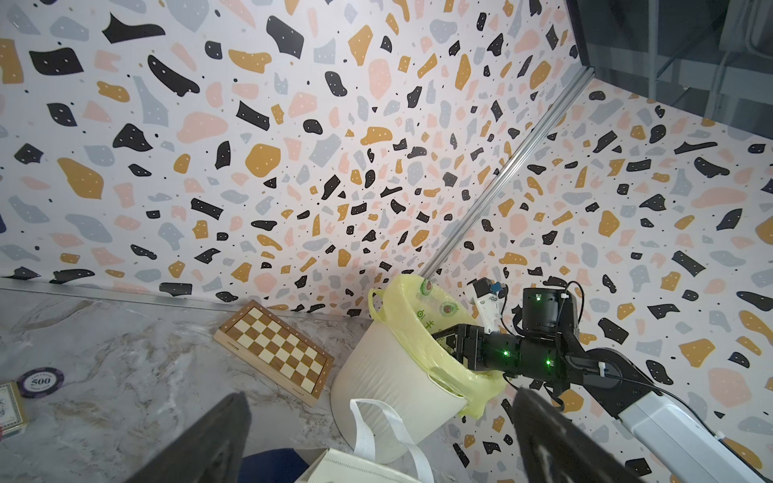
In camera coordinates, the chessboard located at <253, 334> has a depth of 56.4 centimeters.
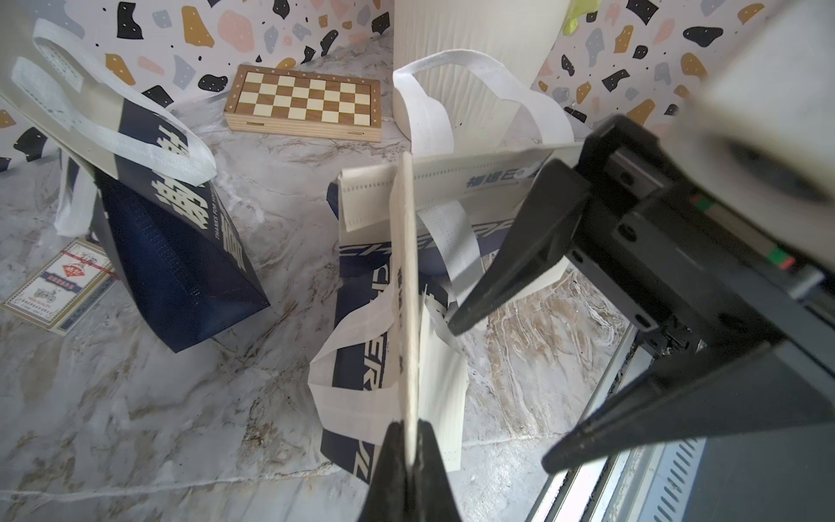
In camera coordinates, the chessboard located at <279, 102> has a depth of 46.2 centimeters.
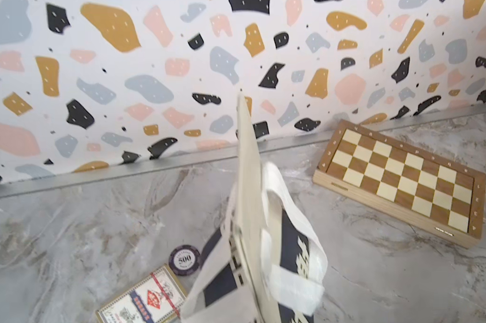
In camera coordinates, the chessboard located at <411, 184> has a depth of 45.4 centimeters.
